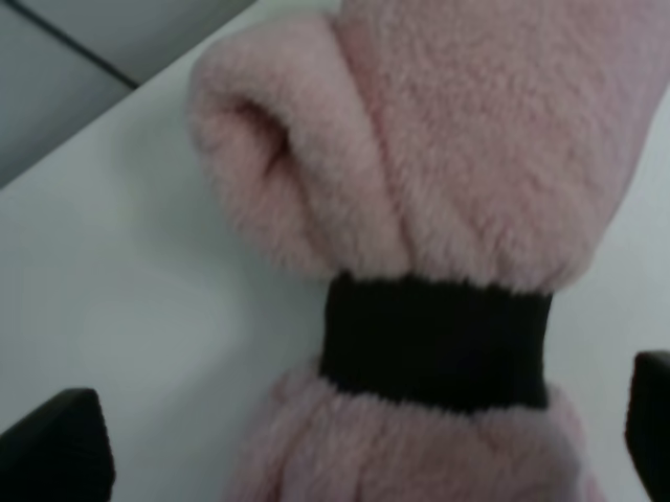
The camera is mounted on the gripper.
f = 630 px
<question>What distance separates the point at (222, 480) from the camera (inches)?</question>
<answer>Seen from the camera, the point at (222, 480) lies at a depth of 7.6 in.</answer>
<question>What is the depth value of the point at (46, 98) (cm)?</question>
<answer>The point at (46, 98) sits 21.2 cm from the camera.</answer>
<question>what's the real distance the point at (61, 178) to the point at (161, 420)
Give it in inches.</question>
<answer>The direct distance between the point at (61, 178) and the point at (161, 420) works out to 3.3 in.</answer>
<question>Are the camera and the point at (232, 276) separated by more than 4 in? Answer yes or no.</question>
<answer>yes</answer>
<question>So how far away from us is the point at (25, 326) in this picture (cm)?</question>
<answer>The camera is separated from the point at (25, 326) by 20.5 cm.</answer>
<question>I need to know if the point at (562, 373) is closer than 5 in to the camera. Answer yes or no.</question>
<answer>no</answer>
